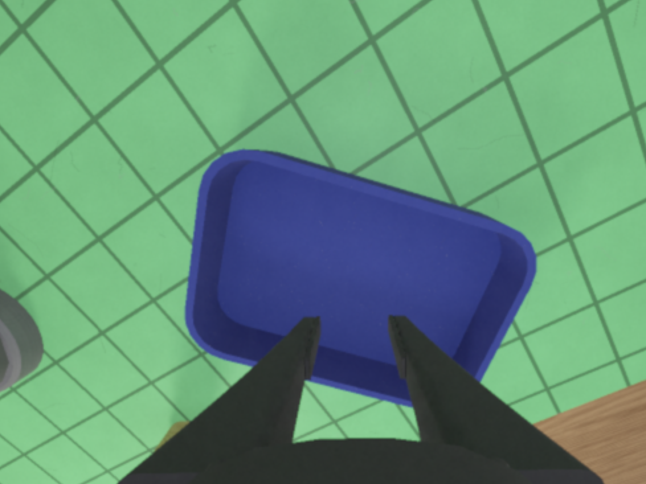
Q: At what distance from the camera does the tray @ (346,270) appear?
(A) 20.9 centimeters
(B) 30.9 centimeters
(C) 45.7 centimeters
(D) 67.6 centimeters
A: A
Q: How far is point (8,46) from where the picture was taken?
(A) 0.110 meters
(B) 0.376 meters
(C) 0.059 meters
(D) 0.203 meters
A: D
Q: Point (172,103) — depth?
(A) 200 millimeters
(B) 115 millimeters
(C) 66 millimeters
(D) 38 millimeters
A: A
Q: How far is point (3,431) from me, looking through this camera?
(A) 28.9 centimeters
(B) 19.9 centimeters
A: A
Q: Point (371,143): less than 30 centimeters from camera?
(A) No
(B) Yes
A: B
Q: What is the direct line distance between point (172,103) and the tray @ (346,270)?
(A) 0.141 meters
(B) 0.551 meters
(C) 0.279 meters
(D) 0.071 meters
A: A
